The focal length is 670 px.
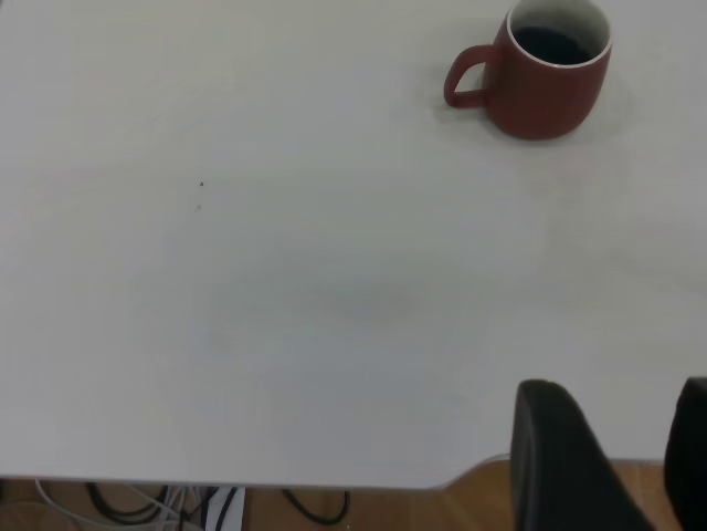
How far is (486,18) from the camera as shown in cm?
63.3

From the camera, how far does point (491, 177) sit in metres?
0.56

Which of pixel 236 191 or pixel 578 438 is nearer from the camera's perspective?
pixel 578 438

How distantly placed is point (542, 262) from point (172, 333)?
0.28 metres

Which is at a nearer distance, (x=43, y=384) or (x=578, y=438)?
(x=578, y=438)

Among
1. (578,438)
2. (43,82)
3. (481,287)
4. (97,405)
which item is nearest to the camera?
(578,438)

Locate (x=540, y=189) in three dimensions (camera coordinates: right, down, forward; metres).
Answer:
(0.146, -0.068, 0.552)

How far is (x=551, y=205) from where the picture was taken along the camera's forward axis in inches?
21.48

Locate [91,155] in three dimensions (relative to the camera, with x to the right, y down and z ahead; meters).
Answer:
(-0.224, -0.098, 0.567)

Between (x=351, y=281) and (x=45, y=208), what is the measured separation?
25.2cm

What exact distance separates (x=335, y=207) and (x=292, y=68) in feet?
0.49

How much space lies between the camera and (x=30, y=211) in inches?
21.39

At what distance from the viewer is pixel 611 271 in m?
0.52

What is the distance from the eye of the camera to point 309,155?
56.7 cm

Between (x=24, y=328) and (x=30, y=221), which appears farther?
(x=30, y=221)

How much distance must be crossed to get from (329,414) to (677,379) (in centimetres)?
24.7

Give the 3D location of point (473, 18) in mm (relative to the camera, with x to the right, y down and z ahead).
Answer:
(104, -238, 634)

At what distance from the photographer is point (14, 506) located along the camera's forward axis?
133.1cm

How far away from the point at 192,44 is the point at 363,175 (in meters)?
0.21

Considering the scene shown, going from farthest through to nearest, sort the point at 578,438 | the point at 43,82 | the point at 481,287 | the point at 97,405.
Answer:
1. the point at 43,82
2. the point at 481,287
3. the point at 97,405
4. the point at 578,438

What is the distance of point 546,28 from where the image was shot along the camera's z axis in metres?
0.53

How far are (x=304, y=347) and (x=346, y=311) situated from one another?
4.2cm

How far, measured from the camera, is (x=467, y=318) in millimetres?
503
